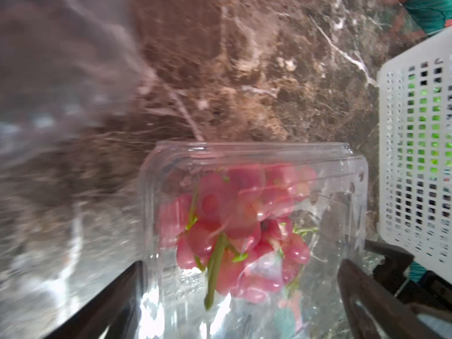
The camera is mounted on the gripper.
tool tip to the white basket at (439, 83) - 31.1 centimetres
